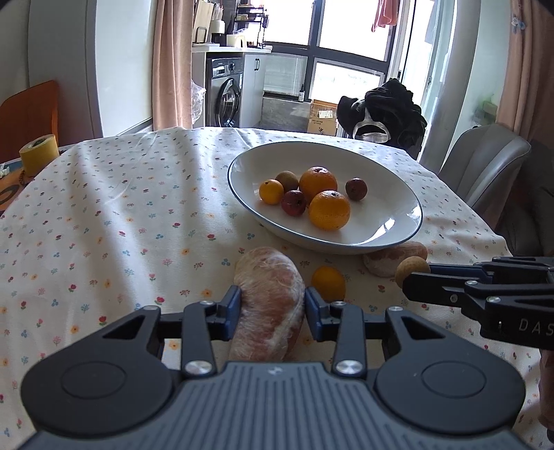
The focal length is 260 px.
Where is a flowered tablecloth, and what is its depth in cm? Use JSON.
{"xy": [121, 215], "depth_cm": 23.2}
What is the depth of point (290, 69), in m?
2.401
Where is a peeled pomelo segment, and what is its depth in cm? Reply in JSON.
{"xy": [268, 298], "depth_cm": 12.8}
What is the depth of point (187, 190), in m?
0.278
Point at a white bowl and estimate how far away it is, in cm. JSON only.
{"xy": [387, 221], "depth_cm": 25.8}
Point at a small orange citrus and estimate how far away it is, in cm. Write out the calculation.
Location: (328, 282)
Endpoints: (317, 269), (344, 298)
Size in the image = sqrt((344 - 317)^2 + (298 - 269)^2) = 40 px
True size ≈ 3.0 cm
Depth = focal length * true size / size in the image = 260 * 3.0 / 40 = 19.5 cm
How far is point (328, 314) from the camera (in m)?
0.106
